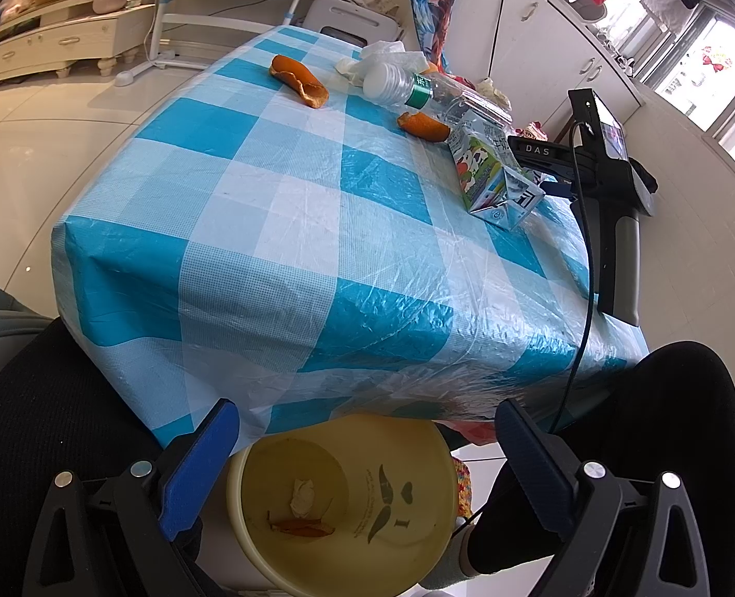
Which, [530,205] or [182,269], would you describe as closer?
[182,269]

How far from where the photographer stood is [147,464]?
6.6cm

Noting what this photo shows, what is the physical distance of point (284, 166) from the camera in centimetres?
13.4

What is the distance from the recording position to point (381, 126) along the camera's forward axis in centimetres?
21.2

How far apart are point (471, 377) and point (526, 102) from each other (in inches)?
57.23

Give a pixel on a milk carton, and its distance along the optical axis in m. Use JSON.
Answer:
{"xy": [492, 181], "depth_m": 0.187}

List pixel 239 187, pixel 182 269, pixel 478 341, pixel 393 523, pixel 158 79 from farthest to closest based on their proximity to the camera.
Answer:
pixel 158 79
pixel 393 523
pixel 478 341
pixel 239 187
pixel 182 269

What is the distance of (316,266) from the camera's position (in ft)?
0.37

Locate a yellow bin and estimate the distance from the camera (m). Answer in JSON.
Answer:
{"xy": [347, 505], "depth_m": 0.420}

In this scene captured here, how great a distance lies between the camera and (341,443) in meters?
0.44

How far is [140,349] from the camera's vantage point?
0.11 metres

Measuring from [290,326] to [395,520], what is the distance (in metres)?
0.33

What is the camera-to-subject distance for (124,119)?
64.2 centimetres

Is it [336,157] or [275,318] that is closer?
[275,318]

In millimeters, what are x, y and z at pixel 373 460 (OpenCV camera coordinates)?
(9, 217, 390)

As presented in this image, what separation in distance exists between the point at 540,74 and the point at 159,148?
149.0 cm

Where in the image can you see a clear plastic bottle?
(419,93)

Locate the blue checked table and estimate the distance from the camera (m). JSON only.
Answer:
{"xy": [284, 194], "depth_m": 0.125}

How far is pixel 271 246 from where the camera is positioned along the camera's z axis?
109 mm

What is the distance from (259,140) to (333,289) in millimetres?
89

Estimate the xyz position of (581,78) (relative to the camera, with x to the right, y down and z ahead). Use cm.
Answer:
(95.4, -99.5, 92.1)
